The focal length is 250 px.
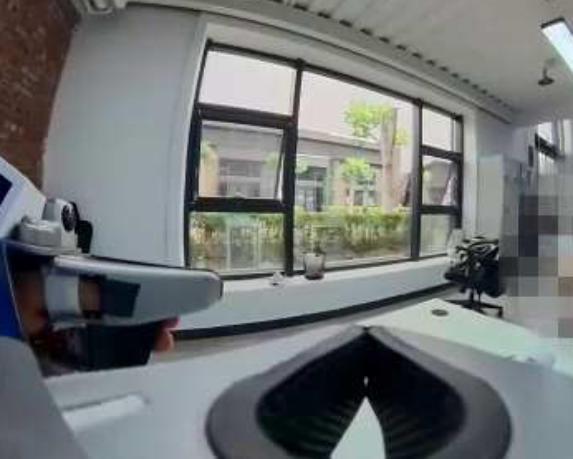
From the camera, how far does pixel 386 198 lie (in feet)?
8.922

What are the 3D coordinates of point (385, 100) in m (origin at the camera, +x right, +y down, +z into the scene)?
(1.104, -1.555, 2.559)

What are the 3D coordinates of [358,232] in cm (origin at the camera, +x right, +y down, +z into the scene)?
(78.2, 4.5, 267.4)

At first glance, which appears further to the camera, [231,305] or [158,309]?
[231,305]

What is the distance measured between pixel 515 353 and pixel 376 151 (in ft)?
8.515

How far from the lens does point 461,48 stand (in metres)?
1.750

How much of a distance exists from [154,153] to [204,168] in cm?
44.1

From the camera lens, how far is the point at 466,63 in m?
1.963

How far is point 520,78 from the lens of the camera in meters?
1.836

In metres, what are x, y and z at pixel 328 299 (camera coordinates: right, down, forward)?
(0.380, 0.671, 2.353)

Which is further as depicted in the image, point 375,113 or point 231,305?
point 375,113

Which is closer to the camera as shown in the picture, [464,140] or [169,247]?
[169,247]

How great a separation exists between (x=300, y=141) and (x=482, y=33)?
2133 mm

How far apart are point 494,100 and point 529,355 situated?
4018 mm

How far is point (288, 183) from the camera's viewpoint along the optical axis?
7.682ft

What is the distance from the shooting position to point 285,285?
2232 mm

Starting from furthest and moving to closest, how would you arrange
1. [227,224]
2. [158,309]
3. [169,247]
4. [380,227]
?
[380,227] → [227,224] → [169,247] → [158,309]

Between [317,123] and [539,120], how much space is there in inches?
143.35

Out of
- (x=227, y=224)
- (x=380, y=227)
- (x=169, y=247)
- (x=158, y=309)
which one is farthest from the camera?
(x=380, y=227)

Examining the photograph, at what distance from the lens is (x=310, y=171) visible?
8.046ft

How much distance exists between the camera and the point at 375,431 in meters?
0.306

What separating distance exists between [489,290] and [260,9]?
124.60 inches

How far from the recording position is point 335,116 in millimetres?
2439
